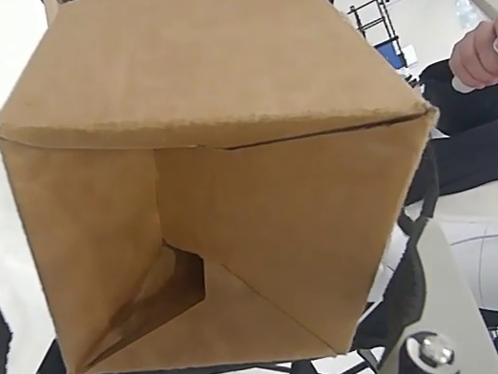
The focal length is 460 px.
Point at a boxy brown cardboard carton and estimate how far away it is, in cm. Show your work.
Position in the image: (247, 90)
Endpoints: (3, 160), (400, 206)
Span in the image = sqrt((400 - 3)^2 + (206 - 160)^2) = 400 px
Actual span: about 8.1 cm
Distance from the camera = focal length * actual span / span in the image = 460 * 8.1 / 400 = 9.3 cm
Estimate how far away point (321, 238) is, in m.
0.109
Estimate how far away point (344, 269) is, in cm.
11.2
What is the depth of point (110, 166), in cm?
10.9
